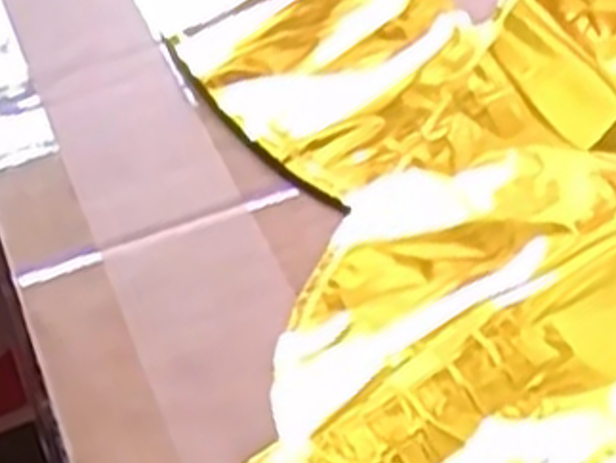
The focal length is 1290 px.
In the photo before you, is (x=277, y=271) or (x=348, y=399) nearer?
(x=348, y=399)

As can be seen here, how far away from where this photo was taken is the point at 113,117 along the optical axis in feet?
1.471

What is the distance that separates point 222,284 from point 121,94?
98mm

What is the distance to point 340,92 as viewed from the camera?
0.446m

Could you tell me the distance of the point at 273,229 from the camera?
0.416 metres

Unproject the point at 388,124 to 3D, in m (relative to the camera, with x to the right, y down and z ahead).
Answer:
(0.027, -0.037, 0.443)

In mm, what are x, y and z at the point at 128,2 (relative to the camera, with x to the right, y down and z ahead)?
(-69, -89, 495)

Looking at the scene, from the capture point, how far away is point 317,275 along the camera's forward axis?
1.281 feet

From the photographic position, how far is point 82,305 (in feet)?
1.315

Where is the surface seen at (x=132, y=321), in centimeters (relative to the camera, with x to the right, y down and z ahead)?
(-5.4, 2.7, 39.5)

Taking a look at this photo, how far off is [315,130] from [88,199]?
3.14 inches

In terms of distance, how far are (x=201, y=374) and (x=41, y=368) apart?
0.047m

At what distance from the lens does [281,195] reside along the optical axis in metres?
0.426

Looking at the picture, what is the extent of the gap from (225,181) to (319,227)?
0.038 metres

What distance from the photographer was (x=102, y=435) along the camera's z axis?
0.369 metres

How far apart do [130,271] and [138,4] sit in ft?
0.431

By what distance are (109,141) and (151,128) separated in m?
0.015

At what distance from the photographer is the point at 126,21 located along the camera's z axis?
486 mm

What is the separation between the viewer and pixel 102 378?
1.248ft
